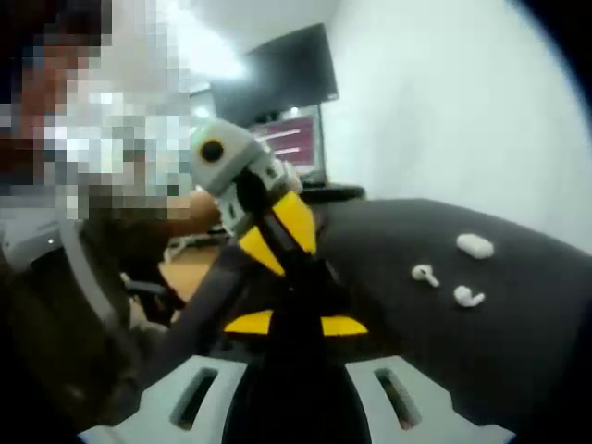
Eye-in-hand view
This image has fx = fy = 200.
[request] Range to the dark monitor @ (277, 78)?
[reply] 634 millimeters
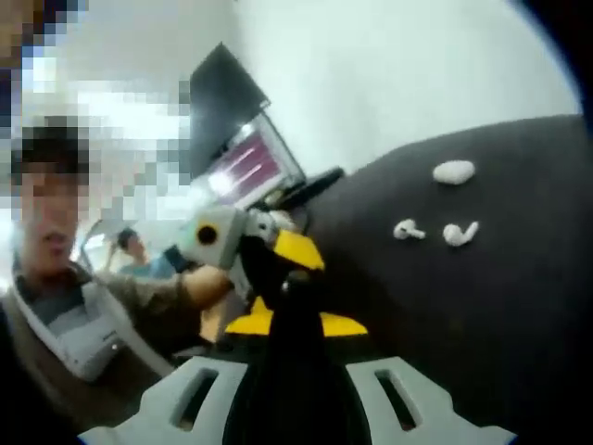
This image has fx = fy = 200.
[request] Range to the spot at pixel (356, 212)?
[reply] 304 millimeters
